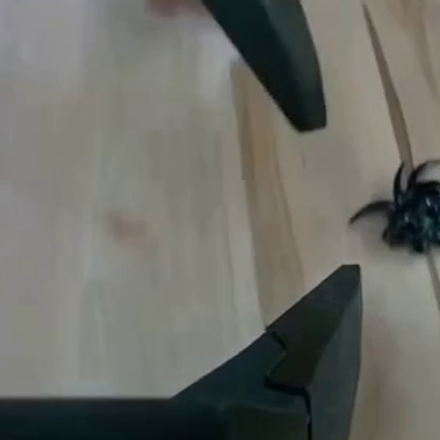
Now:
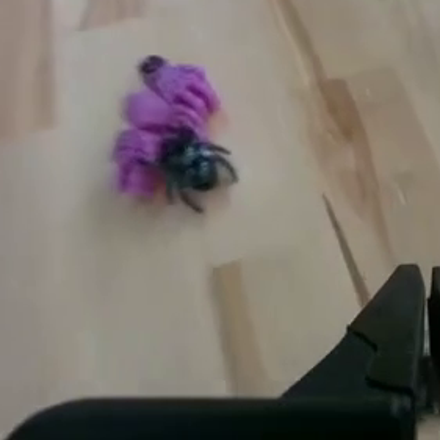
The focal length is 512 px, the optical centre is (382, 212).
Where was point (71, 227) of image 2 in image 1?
[88, 5]
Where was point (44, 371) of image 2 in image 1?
[52, 140]
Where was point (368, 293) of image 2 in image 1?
[400, 105]
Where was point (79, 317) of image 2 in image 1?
[91, 92]
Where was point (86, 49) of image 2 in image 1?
out of view
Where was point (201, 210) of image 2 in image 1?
hidden
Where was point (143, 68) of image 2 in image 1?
out of view
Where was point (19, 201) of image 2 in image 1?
out of view
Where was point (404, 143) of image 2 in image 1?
out of view
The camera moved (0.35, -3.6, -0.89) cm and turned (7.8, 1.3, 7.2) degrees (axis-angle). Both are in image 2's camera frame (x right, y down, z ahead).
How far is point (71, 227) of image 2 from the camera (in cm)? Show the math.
Same point in image 1: (88, 5)
Lens distortion: too large to triangulate
Depth ≈ 17.2 cm
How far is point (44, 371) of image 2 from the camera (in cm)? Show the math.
Same point in image 1: (52, 140)
Lens distortion: too large to triangulate
Depth ≈ 14.9 cm
